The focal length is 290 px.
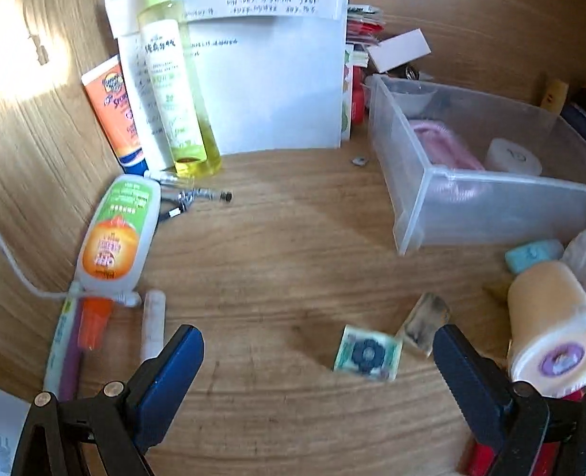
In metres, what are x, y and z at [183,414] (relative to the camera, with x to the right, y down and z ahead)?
(-0.066, 0.101, 0.139)

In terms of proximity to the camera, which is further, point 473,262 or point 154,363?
point 473,262

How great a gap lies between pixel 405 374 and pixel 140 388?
13.9 centimetres

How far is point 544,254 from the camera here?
0.566 feet

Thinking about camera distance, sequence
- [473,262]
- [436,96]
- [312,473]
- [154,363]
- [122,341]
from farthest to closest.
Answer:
[436,96]
[473,262]
[122,341]
[312,473]
[154,363]

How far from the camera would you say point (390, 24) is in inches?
11.43

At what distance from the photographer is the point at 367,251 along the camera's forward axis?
20.6cm

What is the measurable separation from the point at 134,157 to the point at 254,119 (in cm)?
13.2

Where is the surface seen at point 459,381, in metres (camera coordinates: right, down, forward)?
(0.054, 0.048, 0.077)

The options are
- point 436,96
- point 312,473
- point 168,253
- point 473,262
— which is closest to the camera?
point 312,473

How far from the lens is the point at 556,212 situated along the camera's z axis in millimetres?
160

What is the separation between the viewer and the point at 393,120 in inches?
7.80

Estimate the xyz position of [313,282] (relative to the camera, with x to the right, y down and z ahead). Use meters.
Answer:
(0.014, 0.029, 0.193)

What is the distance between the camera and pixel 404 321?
16.1 cm

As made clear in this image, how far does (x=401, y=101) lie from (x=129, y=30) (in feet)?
0.90

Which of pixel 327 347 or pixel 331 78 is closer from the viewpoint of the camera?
pixel 327 347

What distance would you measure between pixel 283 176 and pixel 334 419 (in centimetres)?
20.6

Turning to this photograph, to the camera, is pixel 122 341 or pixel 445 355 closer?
pixel 445 355

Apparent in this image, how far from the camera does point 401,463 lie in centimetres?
11.3

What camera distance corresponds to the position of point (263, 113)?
0.871 ft

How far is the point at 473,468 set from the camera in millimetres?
97

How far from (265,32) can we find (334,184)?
15.0 centimetres

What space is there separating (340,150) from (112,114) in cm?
23.4
